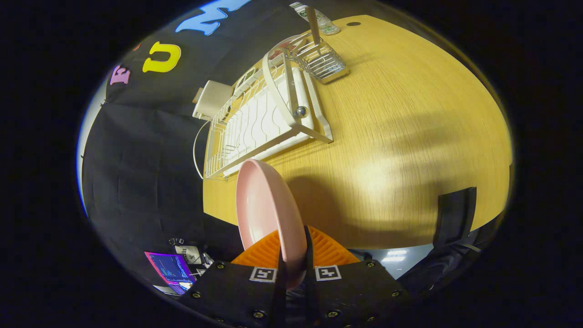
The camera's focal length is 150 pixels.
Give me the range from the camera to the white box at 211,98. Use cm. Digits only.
51.4
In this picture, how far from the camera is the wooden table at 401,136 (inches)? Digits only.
6.1
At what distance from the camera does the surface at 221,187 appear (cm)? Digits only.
51.4
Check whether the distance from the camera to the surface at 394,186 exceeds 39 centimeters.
no
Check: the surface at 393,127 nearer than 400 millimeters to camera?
yes
